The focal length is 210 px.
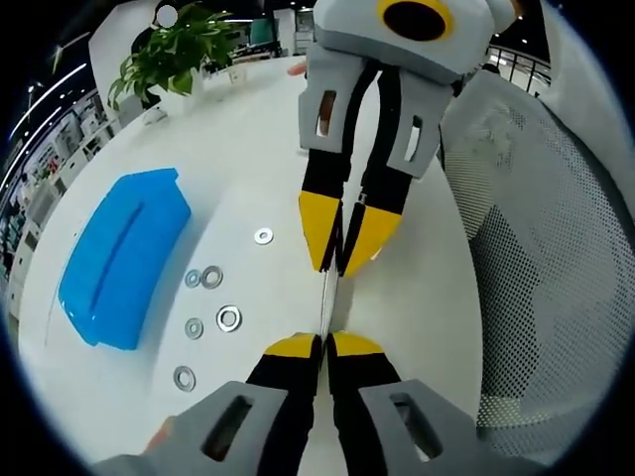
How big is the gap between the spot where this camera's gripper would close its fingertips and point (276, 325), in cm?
3.5

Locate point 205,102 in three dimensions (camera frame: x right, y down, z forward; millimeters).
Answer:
(-340, -403, 450)

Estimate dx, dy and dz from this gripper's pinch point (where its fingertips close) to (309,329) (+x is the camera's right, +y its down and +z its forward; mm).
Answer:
(-11, -1, 10)

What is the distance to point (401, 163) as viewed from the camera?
97mm

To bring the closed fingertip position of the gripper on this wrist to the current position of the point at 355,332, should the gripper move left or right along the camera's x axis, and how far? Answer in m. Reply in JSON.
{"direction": "right", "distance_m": 0.018}

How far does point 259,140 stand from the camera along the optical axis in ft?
0.86

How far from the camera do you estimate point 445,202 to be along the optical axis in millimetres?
189

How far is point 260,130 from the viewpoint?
0.28m

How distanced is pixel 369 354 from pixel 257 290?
9.1 cm

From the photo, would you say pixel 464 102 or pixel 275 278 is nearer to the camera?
pixel 275 278

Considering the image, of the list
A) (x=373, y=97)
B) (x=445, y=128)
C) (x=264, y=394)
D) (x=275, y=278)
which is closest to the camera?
(x=264, y=394)

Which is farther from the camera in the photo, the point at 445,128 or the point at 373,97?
the point at 373,97

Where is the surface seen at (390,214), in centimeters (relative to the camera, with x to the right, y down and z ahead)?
(3.6, -1.3, 10.6)

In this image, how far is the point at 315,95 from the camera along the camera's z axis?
0.09 meters

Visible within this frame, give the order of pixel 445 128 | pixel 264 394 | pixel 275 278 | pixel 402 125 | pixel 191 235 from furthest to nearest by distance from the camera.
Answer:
pixel 445 128 → pixel 191 235 → pixel 275 278 → pixel 402 125 → pixel 264 394

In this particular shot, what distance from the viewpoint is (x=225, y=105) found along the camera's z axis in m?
0.39

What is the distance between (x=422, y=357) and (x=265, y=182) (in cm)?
20.8

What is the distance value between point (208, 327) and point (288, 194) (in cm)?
13.6

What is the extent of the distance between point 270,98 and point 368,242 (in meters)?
0.45

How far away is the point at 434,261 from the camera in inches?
5.96

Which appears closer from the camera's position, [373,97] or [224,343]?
[224,343]

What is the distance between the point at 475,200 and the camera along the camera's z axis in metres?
0.21

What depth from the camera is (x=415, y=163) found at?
0.10 metres

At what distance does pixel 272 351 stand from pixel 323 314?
5.0 cm

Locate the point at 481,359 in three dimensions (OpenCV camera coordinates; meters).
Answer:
(0.120, 0.090, 0.103)

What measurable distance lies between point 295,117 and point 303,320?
1.032 ft

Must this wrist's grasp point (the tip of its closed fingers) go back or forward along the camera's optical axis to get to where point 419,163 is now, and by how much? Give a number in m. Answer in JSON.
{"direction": "back", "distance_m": 0.019}
